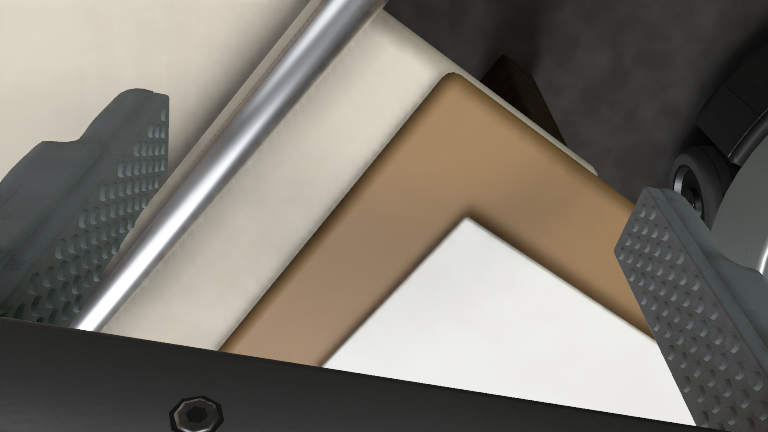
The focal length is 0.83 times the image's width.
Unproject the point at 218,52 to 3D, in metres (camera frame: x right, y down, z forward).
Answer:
(-0.043, -0.043, 0.167)

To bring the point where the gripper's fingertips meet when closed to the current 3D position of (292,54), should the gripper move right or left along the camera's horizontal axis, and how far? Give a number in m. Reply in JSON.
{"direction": "left", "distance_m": 0.027}

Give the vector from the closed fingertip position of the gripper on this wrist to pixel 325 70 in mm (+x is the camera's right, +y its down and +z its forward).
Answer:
(-20, -27, 7)

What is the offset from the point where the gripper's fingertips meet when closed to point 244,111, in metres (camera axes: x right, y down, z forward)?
(-0.040, -0.017, 0.010)

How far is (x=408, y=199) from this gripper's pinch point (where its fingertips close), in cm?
3.2

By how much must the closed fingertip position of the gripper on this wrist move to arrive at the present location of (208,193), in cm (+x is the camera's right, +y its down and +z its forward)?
(-5.3, 0.3, 2.3)

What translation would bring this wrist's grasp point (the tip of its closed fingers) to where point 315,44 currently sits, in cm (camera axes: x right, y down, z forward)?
(-2.1, -3.1, -0.1)

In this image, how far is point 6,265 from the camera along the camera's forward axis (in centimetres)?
8.8

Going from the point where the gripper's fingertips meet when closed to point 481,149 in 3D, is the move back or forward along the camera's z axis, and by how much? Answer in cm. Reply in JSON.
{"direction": "forward", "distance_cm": 2.3}

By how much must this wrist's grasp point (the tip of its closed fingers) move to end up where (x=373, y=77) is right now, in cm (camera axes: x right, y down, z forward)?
(-0.8, -2.8, 1.8)

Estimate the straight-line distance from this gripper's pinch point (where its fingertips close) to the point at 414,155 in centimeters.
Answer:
2.6

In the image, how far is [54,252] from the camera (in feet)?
0.313

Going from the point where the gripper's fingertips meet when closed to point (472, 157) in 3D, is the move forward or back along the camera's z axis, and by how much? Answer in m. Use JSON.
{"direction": "forward", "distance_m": 0.024}

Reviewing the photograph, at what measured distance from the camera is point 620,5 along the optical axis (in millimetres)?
871

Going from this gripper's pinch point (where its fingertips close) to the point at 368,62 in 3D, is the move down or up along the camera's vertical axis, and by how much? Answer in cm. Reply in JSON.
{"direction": "up", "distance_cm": 3.1}

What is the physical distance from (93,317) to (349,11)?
125mm

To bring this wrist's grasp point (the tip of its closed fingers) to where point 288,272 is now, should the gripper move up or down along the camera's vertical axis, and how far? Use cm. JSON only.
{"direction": "down", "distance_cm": 2.7}

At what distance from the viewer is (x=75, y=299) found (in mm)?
107
